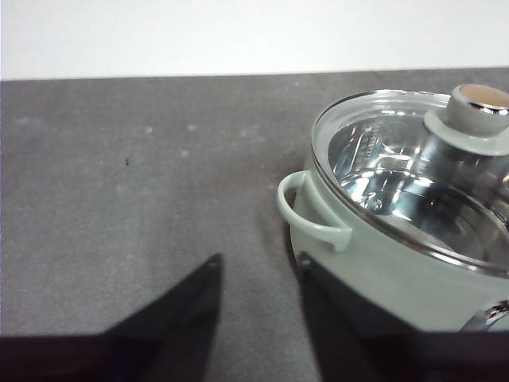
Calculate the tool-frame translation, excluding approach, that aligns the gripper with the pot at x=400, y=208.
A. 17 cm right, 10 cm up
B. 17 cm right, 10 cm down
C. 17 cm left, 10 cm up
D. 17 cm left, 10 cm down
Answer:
B
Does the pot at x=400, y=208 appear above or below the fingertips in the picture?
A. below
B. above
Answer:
B
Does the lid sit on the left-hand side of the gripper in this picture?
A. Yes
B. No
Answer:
B
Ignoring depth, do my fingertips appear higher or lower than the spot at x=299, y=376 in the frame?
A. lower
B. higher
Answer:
B
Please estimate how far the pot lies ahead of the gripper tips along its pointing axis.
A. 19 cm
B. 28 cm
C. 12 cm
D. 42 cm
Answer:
B
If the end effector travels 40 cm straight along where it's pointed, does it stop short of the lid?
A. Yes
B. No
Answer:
B
